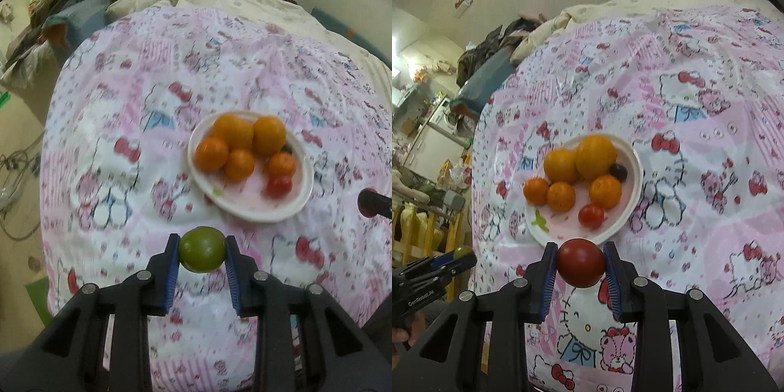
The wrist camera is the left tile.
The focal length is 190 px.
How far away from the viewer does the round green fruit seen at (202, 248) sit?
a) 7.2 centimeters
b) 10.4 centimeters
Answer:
b)
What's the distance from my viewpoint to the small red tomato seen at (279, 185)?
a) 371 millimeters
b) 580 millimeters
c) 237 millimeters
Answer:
c)
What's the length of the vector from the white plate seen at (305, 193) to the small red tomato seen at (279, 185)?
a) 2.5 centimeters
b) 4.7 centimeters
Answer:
b)
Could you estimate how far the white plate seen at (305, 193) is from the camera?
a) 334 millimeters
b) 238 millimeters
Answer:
b)
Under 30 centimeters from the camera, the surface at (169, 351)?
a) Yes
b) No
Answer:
a)
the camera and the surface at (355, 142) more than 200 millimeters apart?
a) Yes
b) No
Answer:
a)
